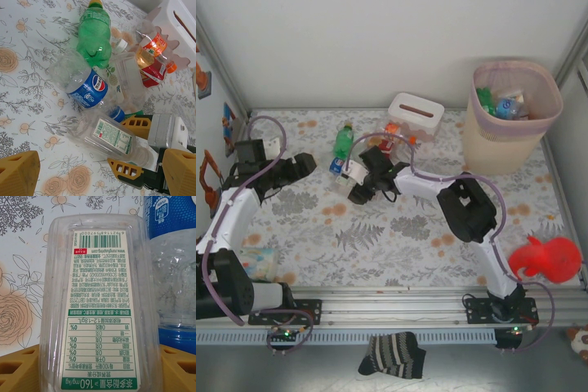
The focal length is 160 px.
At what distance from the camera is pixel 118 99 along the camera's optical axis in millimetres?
304

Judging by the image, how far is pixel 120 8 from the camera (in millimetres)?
424

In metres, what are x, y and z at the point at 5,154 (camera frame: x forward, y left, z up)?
(0.213, 0.123, -0.075)

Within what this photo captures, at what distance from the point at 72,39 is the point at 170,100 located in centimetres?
32.0

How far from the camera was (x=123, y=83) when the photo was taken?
30.2 cm

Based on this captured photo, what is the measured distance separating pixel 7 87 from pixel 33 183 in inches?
7.23

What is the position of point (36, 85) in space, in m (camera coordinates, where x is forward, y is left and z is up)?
(0.256, 0.099, 0.021)

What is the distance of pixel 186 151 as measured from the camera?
0.182m

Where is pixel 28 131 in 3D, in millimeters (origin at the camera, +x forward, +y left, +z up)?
(234, 102, -50)

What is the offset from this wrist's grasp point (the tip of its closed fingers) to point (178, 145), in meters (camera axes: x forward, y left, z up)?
(0.081, -0.086, -0.017)

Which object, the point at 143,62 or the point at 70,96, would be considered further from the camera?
the point at 143,62

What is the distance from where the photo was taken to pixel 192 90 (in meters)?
0.552

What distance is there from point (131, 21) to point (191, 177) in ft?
1.479

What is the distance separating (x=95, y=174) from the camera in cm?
27.9

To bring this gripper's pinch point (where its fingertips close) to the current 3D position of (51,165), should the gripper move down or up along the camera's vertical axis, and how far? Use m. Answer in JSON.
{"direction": "down", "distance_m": 0.068}

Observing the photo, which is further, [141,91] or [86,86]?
[141,91]

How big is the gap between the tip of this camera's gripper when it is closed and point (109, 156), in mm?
169

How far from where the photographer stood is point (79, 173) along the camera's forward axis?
264mm

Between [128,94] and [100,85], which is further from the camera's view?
[128,94]

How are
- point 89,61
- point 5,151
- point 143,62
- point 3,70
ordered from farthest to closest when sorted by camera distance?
point 143,62 > point 89,61 > point 3,70 > point 5,151

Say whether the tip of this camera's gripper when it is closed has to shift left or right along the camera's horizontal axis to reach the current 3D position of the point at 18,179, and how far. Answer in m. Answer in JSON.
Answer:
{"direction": "left", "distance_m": 0.038}

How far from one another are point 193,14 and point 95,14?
46.0 cm

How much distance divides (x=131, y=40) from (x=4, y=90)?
12.69 inches

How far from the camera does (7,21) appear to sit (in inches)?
9.90

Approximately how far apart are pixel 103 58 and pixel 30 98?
0.133 metres

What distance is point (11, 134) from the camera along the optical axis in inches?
8.71

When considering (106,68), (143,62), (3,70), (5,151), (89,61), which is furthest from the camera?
(143,62)
